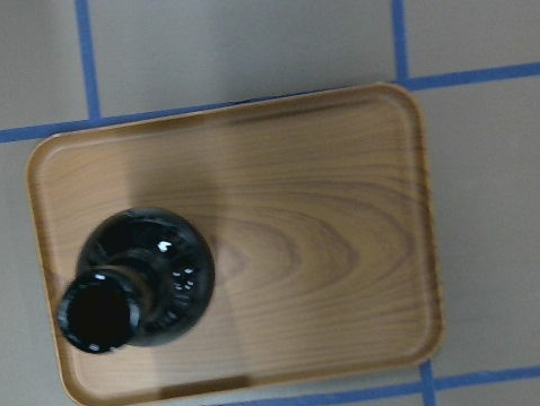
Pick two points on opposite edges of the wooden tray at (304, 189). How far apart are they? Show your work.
Actual size: about 22.2 cm
Edges: (218, 109), (258, 384)
Apparent size = sqrt((258 - 218)^2 + (384 - 109)^2) = 278 px
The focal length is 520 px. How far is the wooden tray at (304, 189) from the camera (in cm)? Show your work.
Depth = focal length * actual size / apparent size = 520 * 22.2 / 278 = 41.5 cm
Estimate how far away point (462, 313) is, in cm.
42.4
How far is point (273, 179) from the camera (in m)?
0.413
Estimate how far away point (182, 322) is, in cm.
30.0
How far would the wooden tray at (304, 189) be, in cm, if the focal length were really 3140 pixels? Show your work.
Depth = focal length * actual size / apparent size = 3140 * 22.2 / 278 = 250.7 cm
